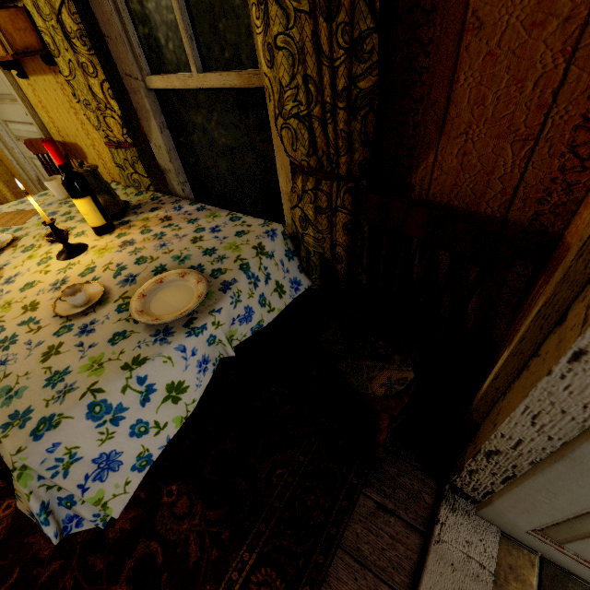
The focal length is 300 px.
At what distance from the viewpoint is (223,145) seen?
64.5 inches

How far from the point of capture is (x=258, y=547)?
4.15ft

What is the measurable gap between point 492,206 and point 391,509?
52.1 inches

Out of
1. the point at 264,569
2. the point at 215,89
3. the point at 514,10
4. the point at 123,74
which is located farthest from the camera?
the point at 123,74

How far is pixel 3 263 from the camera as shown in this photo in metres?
1.52

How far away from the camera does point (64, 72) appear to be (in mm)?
1629

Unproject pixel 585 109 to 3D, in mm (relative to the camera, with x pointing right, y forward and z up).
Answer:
(766, 777, 489)

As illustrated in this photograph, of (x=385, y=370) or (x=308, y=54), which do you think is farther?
(x=385, y=370)

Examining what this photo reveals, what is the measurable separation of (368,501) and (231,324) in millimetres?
1022

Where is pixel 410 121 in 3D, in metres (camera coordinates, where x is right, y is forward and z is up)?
(0.40, 1.01, 0.60)

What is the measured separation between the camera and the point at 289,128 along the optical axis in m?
1.09

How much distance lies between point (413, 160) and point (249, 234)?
2.54 ft

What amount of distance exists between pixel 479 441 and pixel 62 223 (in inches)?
93.2

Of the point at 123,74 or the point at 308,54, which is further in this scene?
the point at 123,74

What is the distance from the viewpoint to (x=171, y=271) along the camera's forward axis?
1232mm

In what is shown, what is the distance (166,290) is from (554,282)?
1.23 metres

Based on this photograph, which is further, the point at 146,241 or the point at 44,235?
the point at 44,235

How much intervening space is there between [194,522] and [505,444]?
1.33 metres

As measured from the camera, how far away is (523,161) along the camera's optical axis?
917 mm

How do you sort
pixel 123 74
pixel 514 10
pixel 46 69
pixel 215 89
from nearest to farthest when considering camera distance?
pixel 514 10, pixel 215 89, pixel 123 74, pixel 46 69

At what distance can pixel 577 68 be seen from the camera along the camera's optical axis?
29.2 inches

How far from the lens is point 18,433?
83 cm

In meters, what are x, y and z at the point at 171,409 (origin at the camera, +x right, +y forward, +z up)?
(-0.44, 1.05, -0.41)
